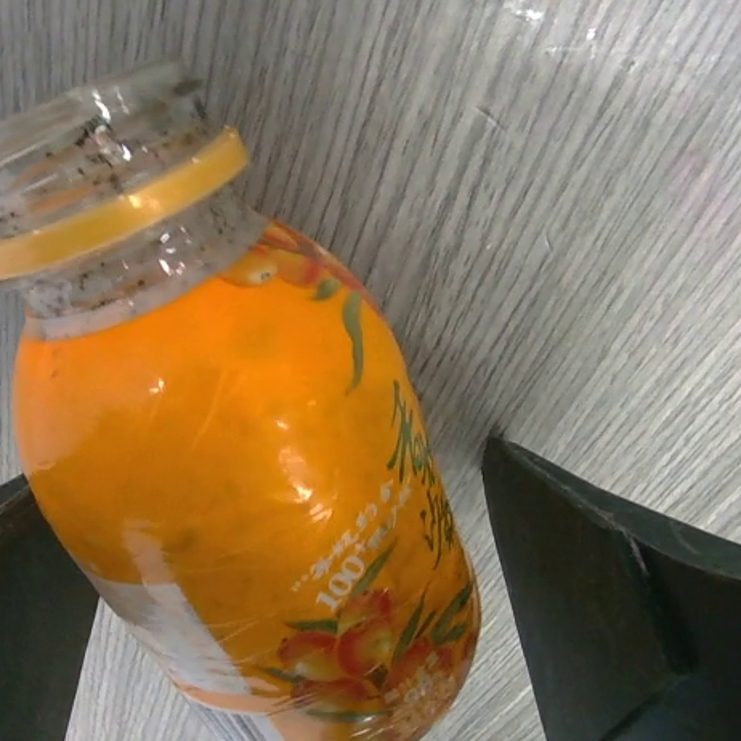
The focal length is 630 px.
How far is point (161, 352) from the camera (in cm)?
7.9
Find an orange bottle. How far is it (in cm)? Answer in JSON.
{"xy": [228, 457], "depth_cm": 8.0}
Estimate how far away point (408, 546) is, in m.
0.097
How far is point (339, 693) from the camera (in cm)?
10.3
